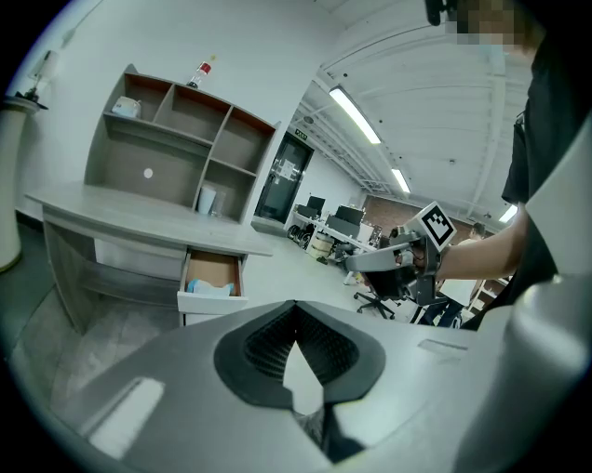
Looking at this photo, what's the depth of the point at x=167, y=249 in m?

0.36 m.

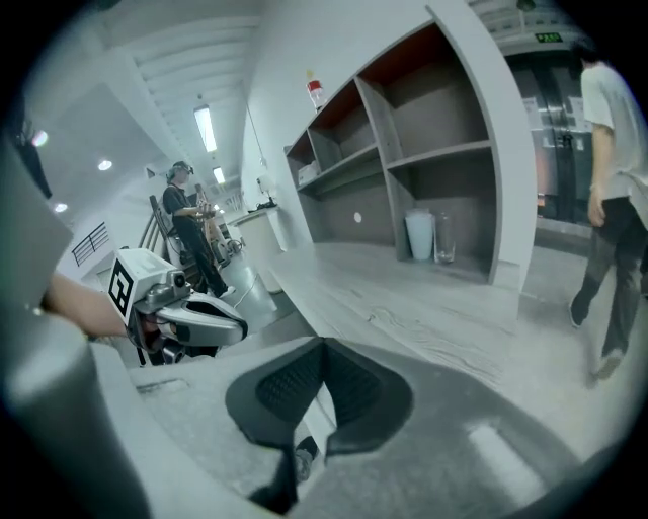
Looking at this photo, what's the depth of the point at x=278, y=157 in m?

1.19 m.

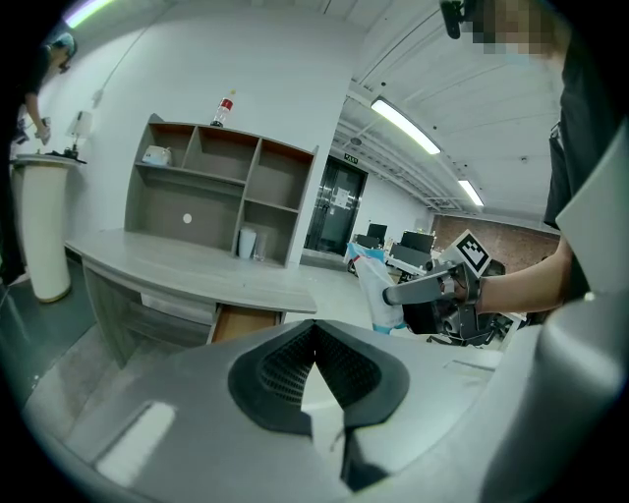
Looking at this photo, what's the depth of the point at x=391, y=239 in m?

2.83 m.

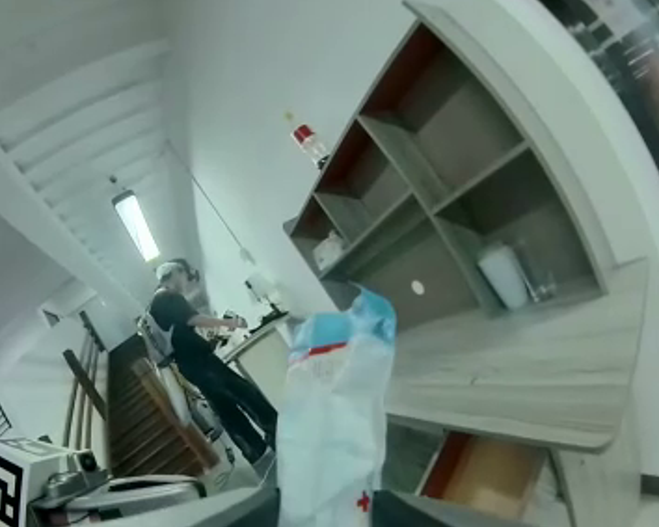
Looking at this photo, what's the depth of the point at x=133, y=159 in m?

2.22 m.

